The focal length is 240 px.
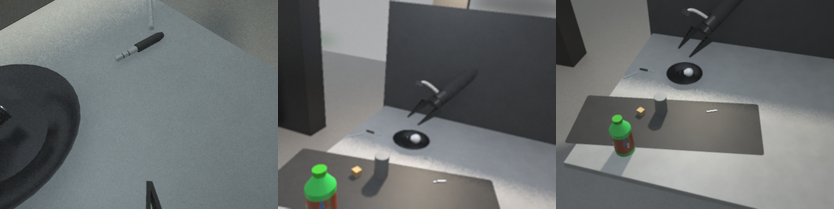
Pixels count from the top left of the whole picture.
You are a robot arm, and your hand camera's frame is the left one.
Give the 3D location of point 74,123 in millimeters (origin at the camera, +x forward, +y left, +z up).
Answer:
(210, 55, -16)

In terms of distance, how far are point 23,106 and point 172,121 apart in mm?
148

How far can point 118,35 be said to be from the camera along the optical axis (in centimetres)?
30.8

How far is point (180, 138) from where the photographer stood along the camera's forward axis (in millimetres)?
215

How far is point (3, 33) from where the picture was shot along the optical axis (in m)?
0.326

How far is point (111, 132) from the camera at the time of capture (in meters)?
0.224

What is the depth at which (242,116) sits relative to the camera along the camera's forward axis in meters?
0.224

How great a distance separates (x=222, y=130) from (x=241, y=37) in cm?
116.7

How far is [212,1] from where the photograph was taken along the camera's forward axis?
4.728ft

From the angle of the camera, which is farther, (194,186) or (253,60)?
(253,60)

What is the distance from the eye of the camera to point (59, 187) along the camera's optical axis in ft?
0.645

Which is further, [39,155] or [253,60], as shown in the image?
[253,60]

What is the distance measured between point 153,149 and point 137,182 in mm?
32

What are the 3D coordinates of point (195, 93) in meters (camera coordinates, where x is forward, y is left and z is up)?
(0.244, -0.058, 0.011)

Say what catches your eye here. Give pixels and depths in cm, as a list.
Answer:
- plate (24, 134): 22.4 cm
- plug (141, 45): 27.9 cm

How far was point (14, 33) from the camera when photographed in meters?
0.323

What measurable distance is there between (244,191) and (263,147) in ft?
0.146
